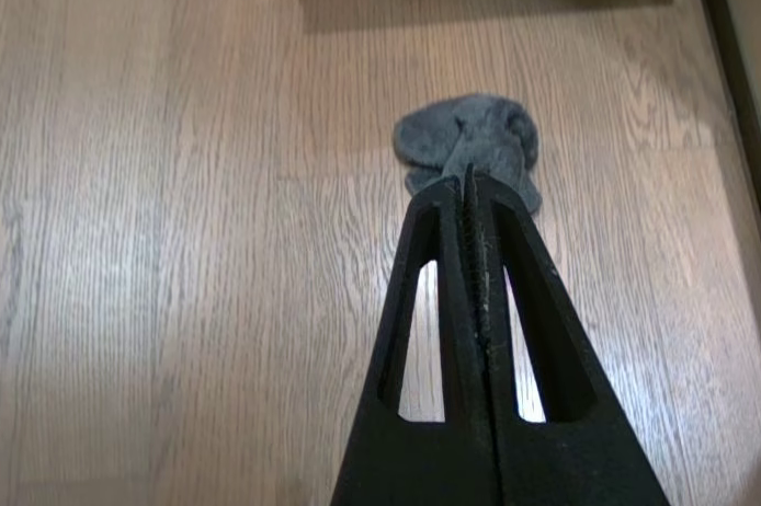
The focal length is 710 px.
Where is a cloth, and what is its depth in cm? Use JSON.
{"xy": [464, 137], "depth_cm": 69.1}
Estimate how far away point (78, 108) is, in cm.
79.6
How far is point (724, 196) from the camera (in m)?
0.734
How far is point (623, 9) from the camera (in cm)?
81.5
